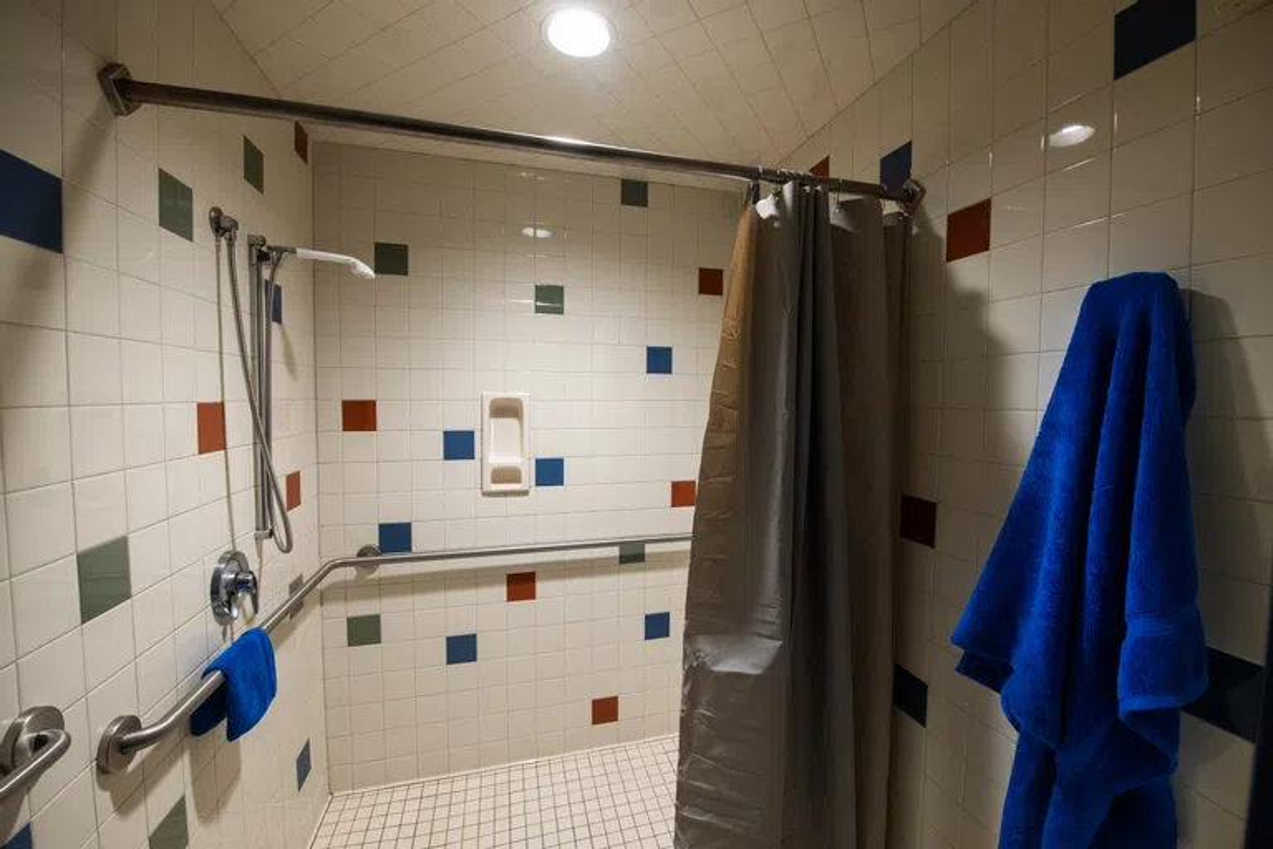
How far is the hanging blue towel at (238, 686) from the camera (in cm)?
86.3
